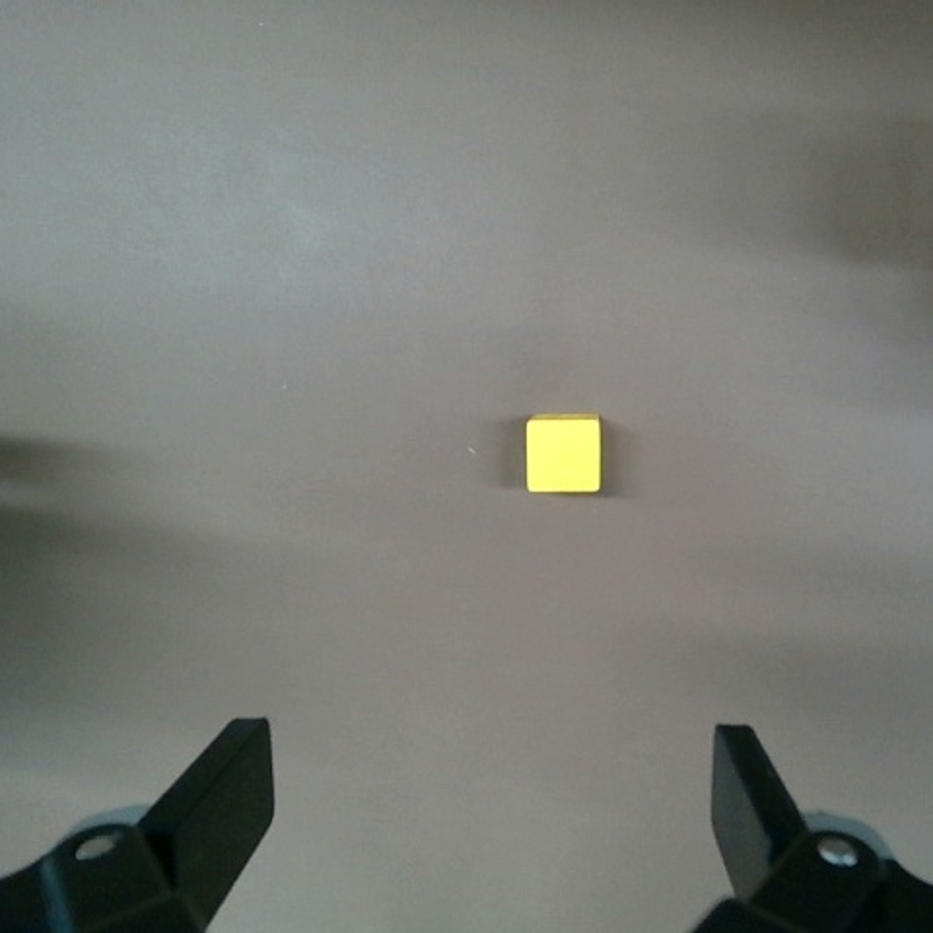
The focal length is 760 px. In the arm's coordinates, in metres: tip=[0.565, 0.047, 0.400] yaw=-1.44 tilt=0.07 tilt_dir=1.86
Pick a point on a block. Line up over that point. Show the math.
Block: pixel (562, 453)
Going straight down, the gripper lands at: (564, 490)
Error right in the picture ≈ -0.001 m
Error up in the picture ≈ 0.025 m
Picture right, in the arm's axes = (cos(yaw), sin(yaw)) = (cos(-1.44), sin(-1.44)) = (0.130, -0.991)
Picture up, in the arm's axes = (-sin(yaw), cos(yaw)) = (0.991, 0.130)
Move = error right × picture right + error up × picture up = -0.001 × (0.130, -0.991) + 0.025 × (0.991, 0.130) = (0.025, 0.004) m
Target = tip + move = (0.565, 0.047) + (0.025, 0.004) = (0.590, 0.051) m
Length of the move = √(0.025² + 0.004²) = 0.025 m
Already lined up (within 0.02 m)? 0.025 ≥ 0.02, so no
